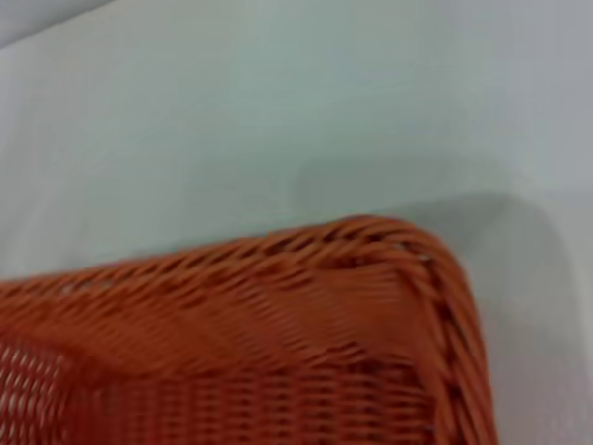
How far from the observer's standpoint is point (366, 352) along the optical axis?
0.256m

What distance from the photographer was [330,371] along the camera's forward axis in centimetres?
26.6

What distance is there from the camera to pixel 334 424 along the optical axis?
260 mm

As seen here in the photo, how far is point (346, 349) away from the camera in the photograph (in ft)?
0.851
